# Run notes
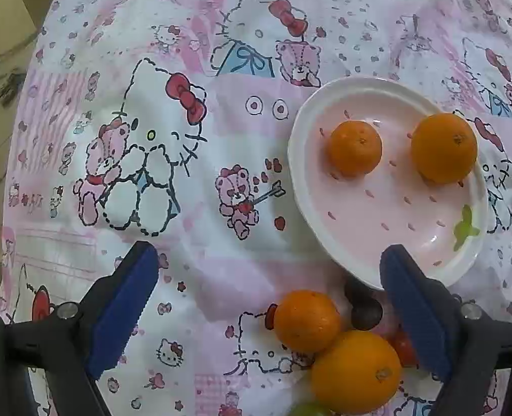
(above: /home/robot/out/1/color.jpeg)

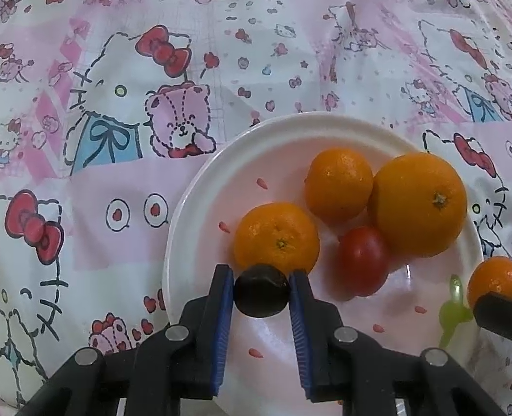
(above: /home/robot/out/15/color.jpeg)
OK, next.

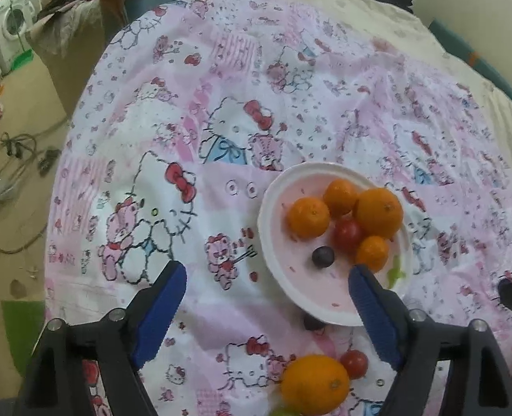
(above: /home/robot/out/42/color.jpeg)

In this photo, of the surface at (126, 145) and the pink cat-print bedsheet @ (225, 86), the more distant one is the pink cat-print bedsheet @ (225, 86).
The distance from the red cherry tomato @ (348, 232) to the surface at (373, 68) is 43 cm.
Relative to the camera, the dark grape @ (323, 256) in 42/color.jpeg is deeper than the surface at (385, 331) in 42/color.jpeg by 17 cm.
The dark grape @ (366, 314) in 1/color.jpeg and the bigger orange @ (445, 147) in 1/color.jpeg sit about 15 cm from each other.
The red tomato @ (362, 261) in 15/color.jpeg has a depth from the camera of 16 cm.
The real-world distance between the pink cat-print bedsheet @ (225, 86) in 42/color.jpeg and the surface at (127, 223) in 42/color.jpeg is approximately 26 cm.
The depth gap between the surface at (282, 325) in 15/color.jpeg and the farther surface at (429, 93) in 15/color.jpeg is 6 cm.
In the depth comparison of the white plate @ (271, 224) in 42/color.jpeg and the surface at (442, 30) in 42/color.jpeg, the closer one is the white plate @ (271, 224) in 42/color.jpeg.
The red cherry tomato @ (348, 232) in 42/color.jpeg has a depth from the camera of 26 cm.
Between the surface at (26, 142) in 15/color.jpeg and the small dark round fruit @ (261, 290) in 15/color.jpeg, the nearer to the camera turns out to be the small dark round fruit @ (261, 290) in 15/color.jpeg.
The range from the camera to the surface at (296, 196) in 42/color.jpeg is 29 cm.
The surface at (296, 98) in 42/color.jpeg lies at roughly 36 cm from the camera.
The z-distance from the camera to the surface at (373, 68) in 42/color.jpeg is 44 cm.
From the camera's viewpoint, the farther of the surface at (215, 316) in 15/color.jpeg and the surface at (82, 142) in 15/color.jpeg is the surface at (82, 142) in 15/color.jpeg.
